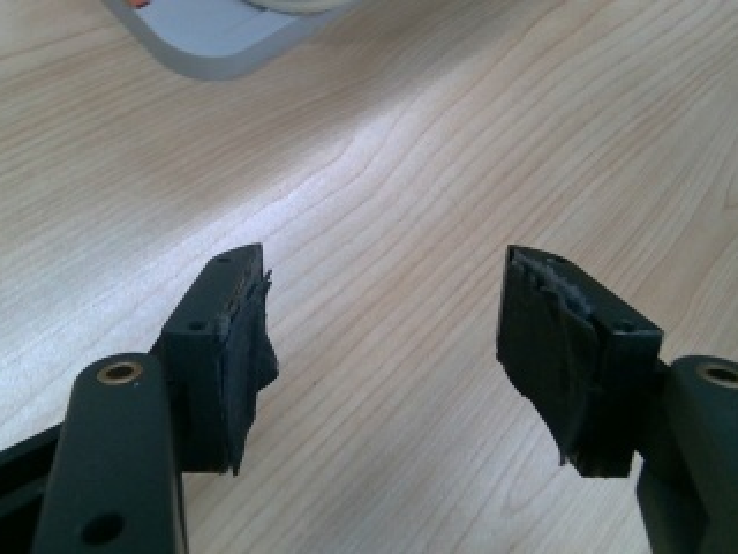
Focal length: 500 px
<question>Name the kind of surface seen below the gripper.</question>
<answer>A light wood-grain surface</answer>
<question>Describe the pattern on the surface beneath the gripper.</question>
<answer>It has fine, wavy lines of wood grain running diagonally across it.</answer>
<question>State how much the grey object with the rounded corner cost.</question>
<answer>I can't tell what it cost from the photo.</answer>
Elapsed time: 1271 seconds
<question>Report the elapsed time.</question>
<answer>The elapsed time is 1271 seconds.</answer>
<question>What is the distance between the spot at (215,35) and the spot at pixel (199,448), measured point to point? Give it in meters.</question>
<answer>~0.145m</answer>
